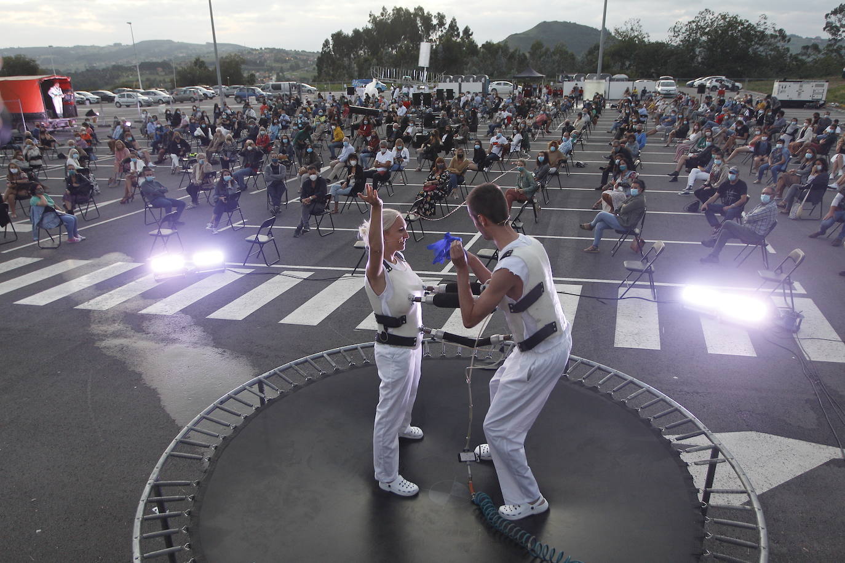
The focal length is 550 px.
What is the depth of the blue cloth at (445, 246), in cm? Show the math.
Edge pixels: (433, 260), (461, 240)
Actual size ≈ 28.0 cm
Apparent size = √((461 - 433)² + (260 - 240)²) = 34 px
Depth = focal length × actual size / apparent size = 550 × 28.0 / 34 = 452.9 cm
